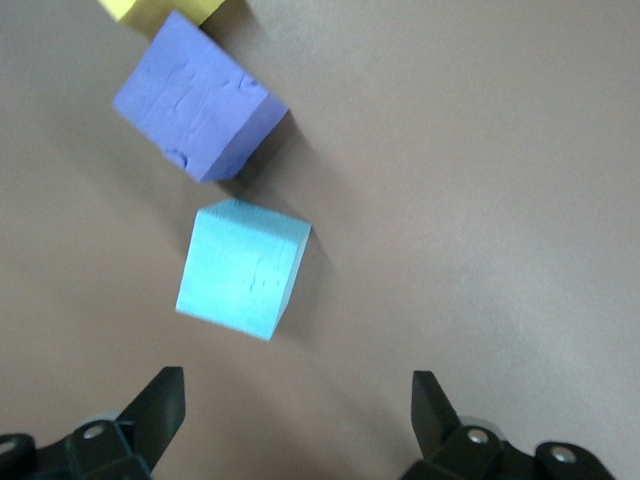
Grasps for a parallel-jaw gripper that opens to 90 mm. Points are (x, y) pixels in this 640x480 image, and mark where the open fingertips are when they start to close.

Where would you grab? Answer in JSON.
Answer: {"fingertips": [[186, 249], [313, 278]]}

